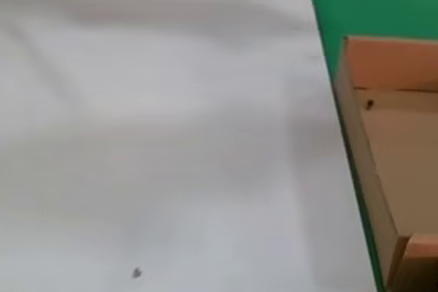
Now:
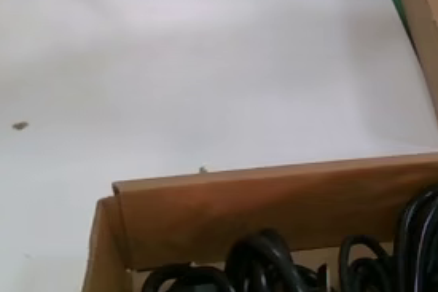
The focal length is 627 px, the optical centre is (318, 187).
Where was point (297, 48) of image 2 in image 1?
[242, 152]
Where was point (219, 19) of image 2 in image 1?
[173, 116]
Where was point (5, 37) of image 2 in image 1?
out of view
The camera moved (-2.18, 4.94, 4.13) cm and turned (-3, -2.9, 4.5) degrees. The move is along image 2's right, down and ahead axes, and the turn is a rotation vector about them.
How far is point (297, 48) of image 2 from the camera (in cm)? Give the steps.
Same point in image 1: (242, 152)
Lens distortion: small
With the camera's turn undone = (242, 152) rotated by (3, 2.9, -4.5) degrees = (270, 124)
Parallax in y = 124 - 48 = 76 px
Pixels from centre = 124 - 187 = -63 px
Depth = (focal length * move down - pixels from centre * move ahead) / parallax = (627 * 4.94 - (-63) * 4.13) / 76 = (3097.38 - (-260.19)) / 76 = 3357.57 / 76 = 44.2 cm
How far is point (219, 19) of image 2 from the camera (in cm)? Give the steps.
Same point in image 1: (173, 116)
Lens distortion: small
With the camera's turn undone = (173, 116) rotated by (3, 2.9, -4.5) degrees = (199, 94)
Parallax in y = 94 - 19 = 75 px
Pixels from centre = 94 - 187 = -93 px
Depth = (focal length * move down - pixels from centre * move ahead) / parallax = (627 * 4.94 - (-93) * 4.13) / 75 = (3097.38 - (-384.09)) / 75 = 3481.47 / 75 = 46.4 cm
